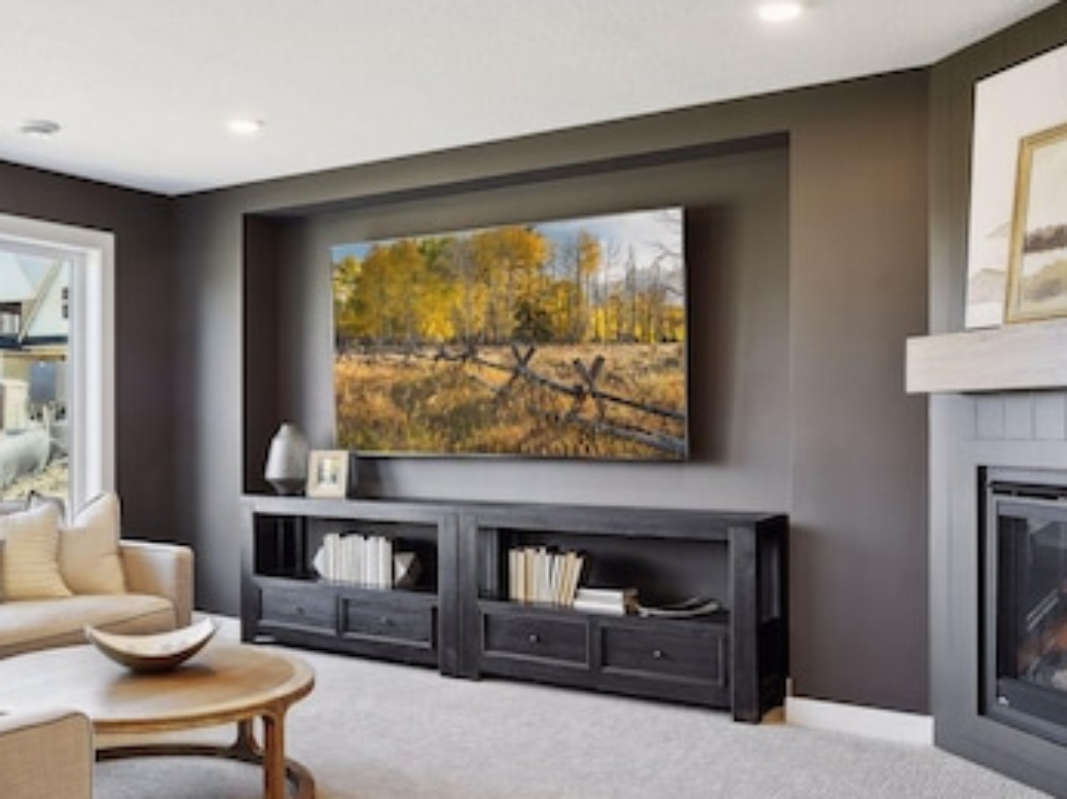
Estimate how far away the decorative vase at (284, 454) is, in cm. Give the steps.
Endpoints: (291, 422), (284, 495)
Physical size ~ 38.0 cm
Apparent size = sqrt((291 - 284)**2 + (495 - 422)**2) = 73 px
Focal length ~ 1170 px
Distance from the camera = focal length * physical size / apparent size = 1170 * 38.0 / 73 = 609.0 cm
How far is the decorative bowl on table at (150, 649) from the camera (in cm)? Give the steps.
Endpoints: (88, 642), (217, 632)
Physical size ~ 38.0 cm
Apparent size = sqrt((217 - 88)**2 + (642 - 632)**2) = 129 px
Distance from the camera = focal length * physical size / apparent size = 1170 * 38.0 / 129 = 344.7 cm
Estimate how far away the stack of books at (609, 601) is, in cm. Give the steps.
Endpoints: (573, 601), (639, 605)
Physical size ~ 27.8 cm
Apparent size = sqrt((639 - 573)**2 + (605 - 601)**2) = 66 px
Distance from the camera = focal length * physical size / apparent size = 1170 * 27.8 / 66 = 492.8 cm
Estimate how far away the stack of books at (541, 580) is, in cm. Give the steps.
Endpoints: (507, 574), (584, 574)
Physical size ~ 33.6 cm
Apparent size = 584 - 507 = 77 px
Distance from the camera = focal length * physical size / apparent size = 1170 * 33.6 / 77 = 510.5 cm
